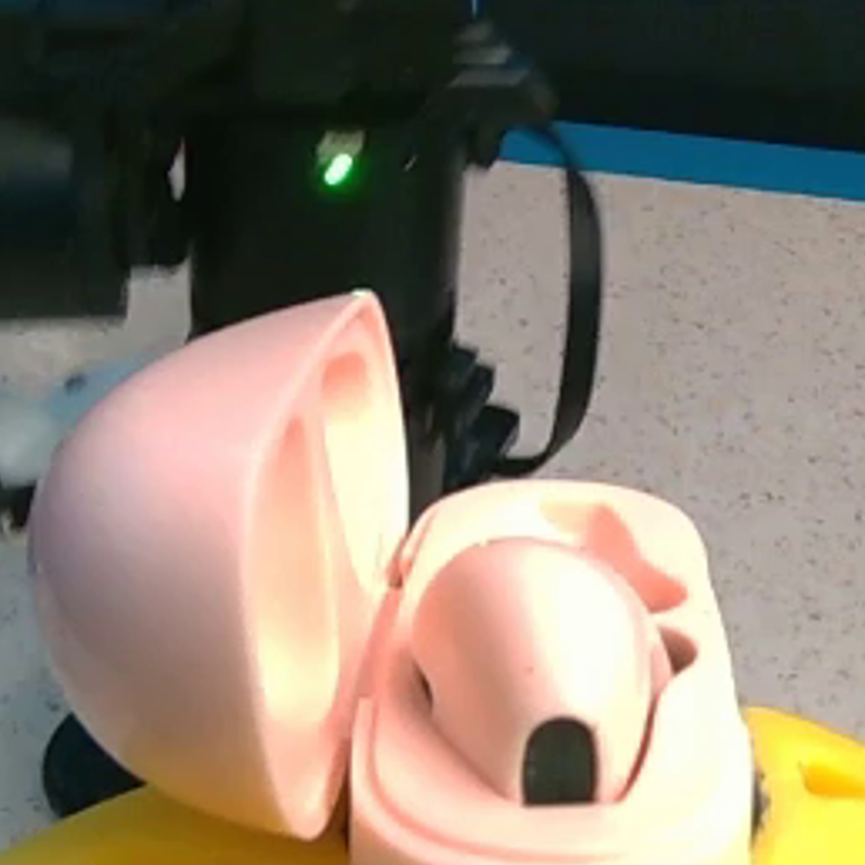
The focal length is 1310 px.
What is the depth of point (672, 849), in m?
0.057
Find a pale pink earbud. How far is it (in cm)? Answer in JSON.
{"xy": [538, 645], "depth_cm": 6.0}
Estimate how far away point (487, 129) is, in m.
0.247
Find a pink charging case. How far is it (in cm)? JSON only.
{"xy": [276, 652], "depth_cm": 6.0}
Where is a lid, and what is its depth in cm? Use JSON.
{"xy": [222, 504], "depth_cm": 6.0}
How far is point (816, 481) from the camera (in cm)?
50.3
